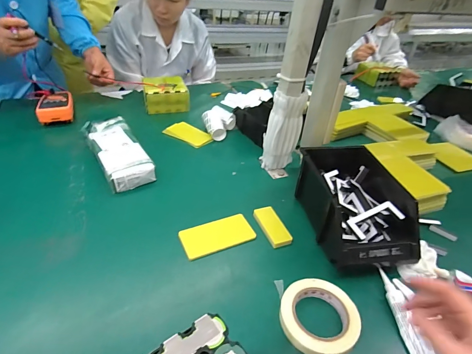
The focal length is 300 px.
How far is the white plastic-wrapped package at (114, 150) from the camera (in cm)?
76.5
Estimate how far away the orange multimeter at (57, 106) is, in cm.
93.3
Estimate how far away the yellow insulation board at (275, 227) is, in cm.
61.0
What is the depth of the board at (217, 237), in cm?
58.8
